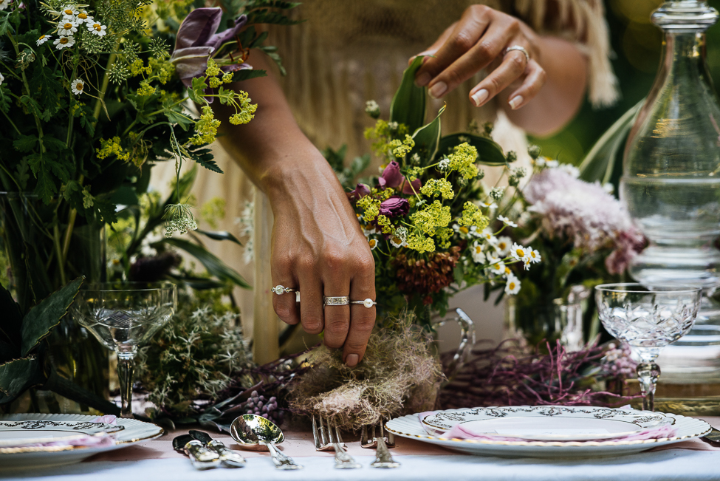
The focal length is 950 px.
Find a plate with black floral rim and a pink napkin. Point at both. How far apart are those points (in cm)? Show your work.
Plate with black floral rim: pixel (547, 421), depth ≈ 78.5 cm
Pink napkin: pixel (488, 437), depth ≈ 71.8 cm
Gap across the image ≈ 5.8 cm
Depth gap = 78.5 - 71.8 = 6.7 cm
Distance = √(gap across the image² + depth gap²) = √(5.8² + 6.7²) = 8.9 cm
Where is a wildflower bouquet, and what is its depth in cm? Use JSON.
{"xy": [433, 208], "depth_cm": 82.3}
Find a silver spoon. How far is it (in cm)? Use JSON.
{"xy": [261, 436], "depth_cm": 77.4}
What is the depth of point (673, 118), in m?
0.94
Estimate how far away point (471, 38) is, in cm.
91.0
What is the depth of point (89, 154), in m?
0.84
